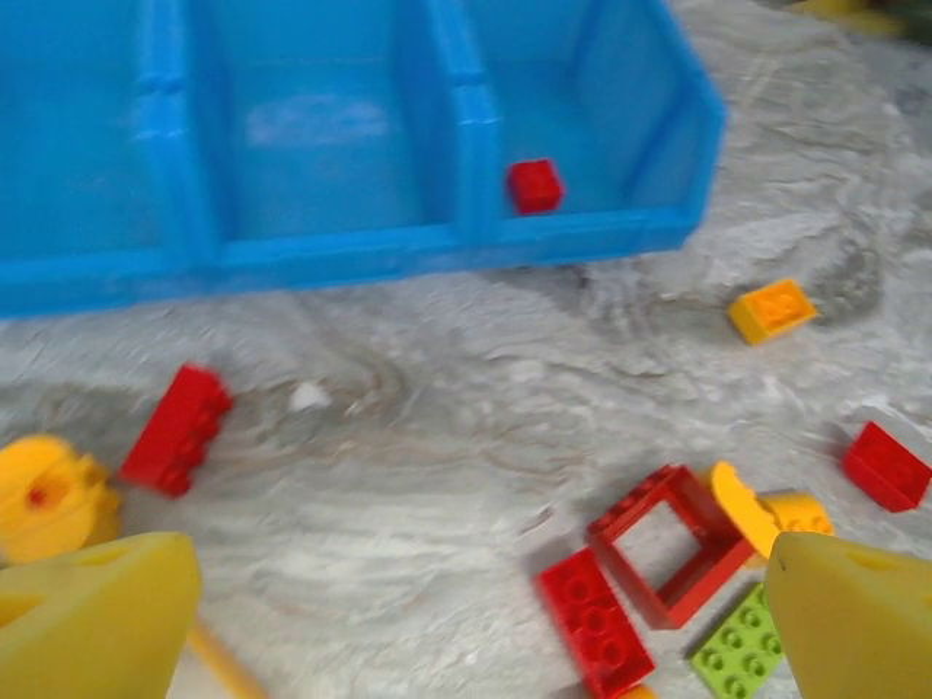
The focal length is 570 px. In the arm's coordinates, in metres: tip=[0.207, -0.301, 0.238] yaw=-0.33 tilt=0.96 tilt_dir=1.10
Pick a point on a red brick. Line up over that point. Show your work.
Red brick: pixel (596, 619)
Spot straight below the gripper: (396, 628)
Error right in the image ~ 0.097 m
Error up in the image ~ 0.005 m
Image right, in the arm's axes = (cos(yaw), sin(yaw)) = (cos(-0.33), sin(-0.33)) = (0.946, -0.324)
Image up, in the arm's axes = (-sin(yaw), cos(yaw)) = (0.324, 0.946)
Move = error right * image right + error up * image up = 0.097 * (0.946, -0.324) + 0.005 * (0.324, 0.946) = (0.093, -0.027) m
Target = tip + move = (0.207, -0.301) + (0.093, -0.027) = (0.300, -0.328) m
Length of the move = sqrt(0.093**2 + (-0.027)**2) = 0.097 m
Lined up before the move (within 0.02 m)? 0.097 >= 0.02, so no
